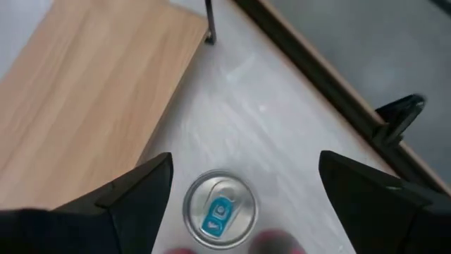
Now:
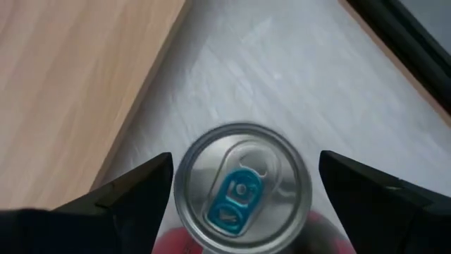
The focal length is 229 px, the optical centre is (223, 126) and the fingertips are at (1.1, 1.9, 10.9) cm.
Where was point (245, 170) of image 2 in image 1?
[223, 198]
